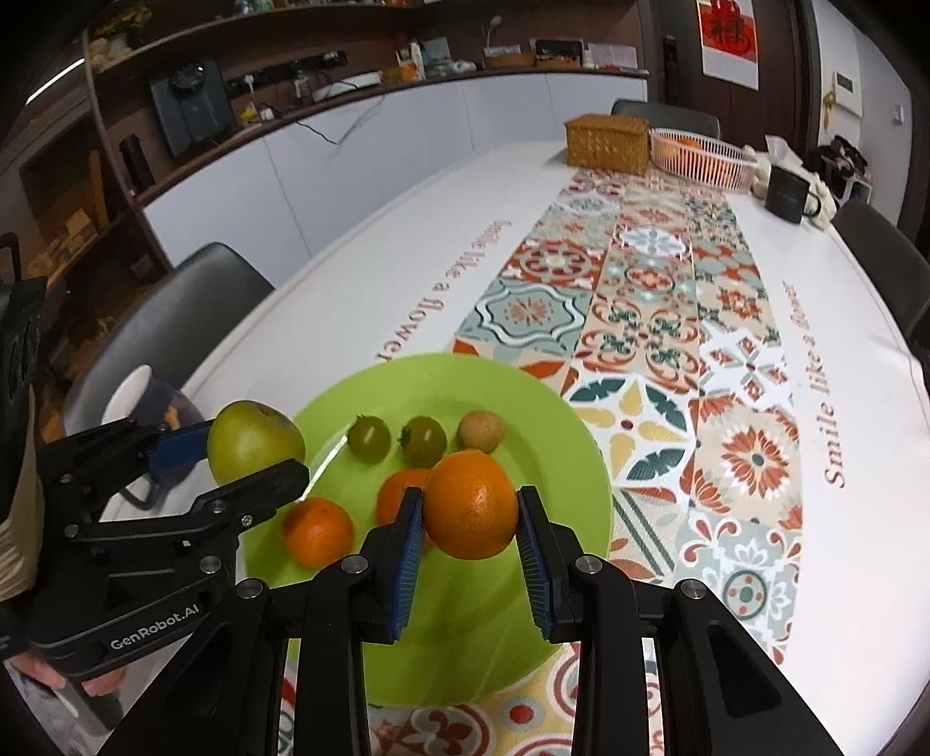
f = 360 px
(1) If a spotlight sweeping sideways lit the green apple first and then the orange near 469,499, which way was it moving, right or left?
Solution: Right
(2) Which half of the photo, right or left, would you crop off to get rid of the green apple?
Solution: Left
